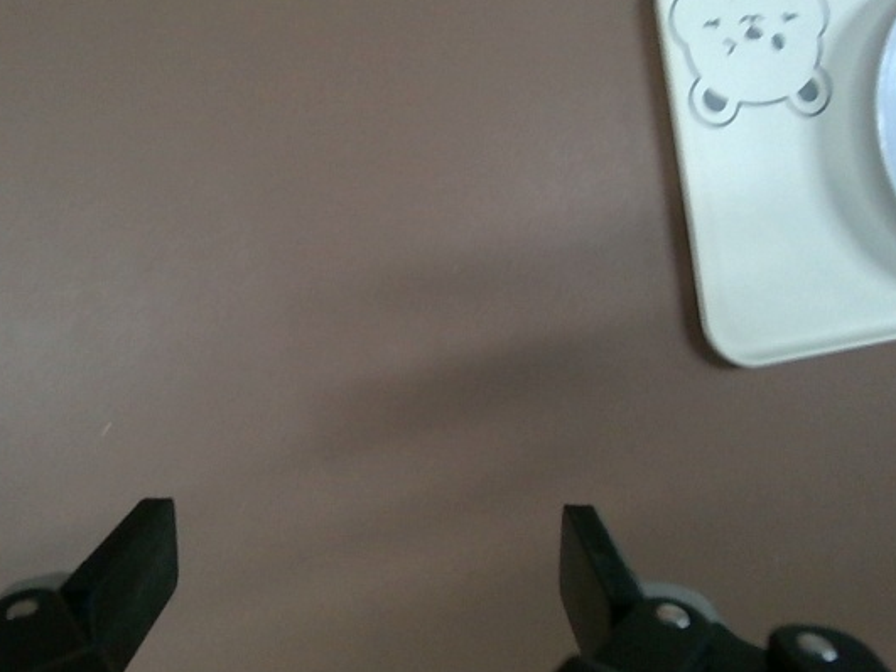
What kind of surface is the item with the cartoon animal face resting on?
A plain brown surface
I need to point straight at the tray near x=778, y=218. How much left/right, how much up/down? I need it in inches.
10 inches to the right, 3 inches up
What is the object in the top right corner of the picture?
It is a white tray-like item with rounded corners and a cartoon bear face on it.
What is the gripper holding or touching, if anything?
The gripper is not holding anything; its jaws are open and empty.
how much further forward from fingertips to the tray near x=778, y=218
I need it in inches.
11 inches
